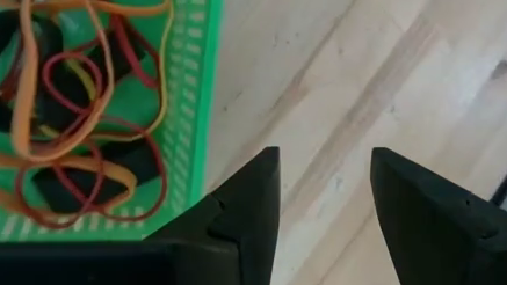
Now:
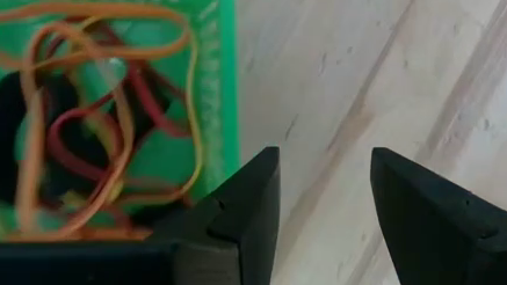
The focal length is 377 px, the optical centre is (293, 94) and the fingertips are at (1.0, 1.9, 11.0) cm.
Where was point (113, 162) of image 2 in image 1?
[94, 103]
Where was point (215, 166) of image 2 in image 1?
[181, 115]
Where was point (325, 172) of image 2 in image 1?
[264, 129]
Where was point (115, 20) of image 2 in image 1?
out of view
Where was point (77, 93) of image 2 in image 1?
[62, 35]
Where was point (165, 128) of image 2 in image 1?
[139, 77]
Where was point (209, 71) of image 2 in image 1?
[186, 35]
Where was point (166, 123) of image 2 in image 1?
[141, 73]
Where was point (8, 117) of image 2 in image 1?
out of view
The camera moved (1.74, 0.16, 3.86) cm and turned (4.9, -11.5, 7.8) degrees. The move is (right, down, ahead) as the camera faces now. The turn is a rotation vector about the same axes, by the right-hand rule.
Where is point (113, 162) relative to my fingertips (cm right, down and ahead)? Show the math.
Same point in image 1: (94, 103)
Lens distortion: small
With the camera's turn undone = (94, 103) rotated by (-4.9, 11.5, -7.8) degrees = (186, 154)
Disparity in x = 186 − 113 = 73 px
Pixels from centre = 186 − 293 = -107 px
Depth = (focal length × move right − pixels from centre × move ahead) ÷ disparity = (377 × 1.74 − (-107) × 3.86) ÷ 73 = (655.98 − (-413.02)) ÷ 73 = 1069 ÷ 73 = 14.6 cm
Right of the camera = (x − centre x) × depth ÷ focal length = (113 − 293) × 14.6 ÷ 377 = -7.0 cm
Down from the camera = (y − centre y) × depth ÷ focal length = (162 − 94) × 14.6 ÷ 377 = 2.6 cm
From the fingertips = (right, down, depth) − fingertips = (-7.0, 2.6, 14.6) − (1.0, 1.9, 11.0) = (-8.0, 0.7, 3.6) cm
Between the fingers? no
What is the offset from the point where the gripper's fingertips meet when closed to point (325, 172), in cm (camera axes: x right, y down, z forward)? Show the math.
Same point in image 1: (264, 129)
Lens distortion: small
With the camera's turn undone = (264, 129) rotated by (-4.9, 11.5, -7.8) degrees = (347, 161)
Disparity in x = 347 − 325 = 22 px
Pixels from centre = 347 − 293 = 54 px
Depth = (focal length × move right − pixels from centre × move ahead) ÷ disparity = (377 × 1.74 − 54 × 3.86) ÷ 22 = (655.98 − 208.44) ÷ 22 = 447.54 ÷ 22 = 20.3 cm
Right of the camera = (x − centre x) × depth ÷ focal length = (325 − 293) × 20.3 ÷ 377 = 1.7 cm
Down from the camera = (y − centre y) × depth ÷ focal length = (172 − 94) × 20.3 ÷ 377 = 4.2 cm
From the fingertips = (right, down, depth) − fingertips = (1.7, 4.2, 20.3) − (1.0, 1.9, 11.0) = (0.7, 2.3, 9.3) cm
Between the fingers? no
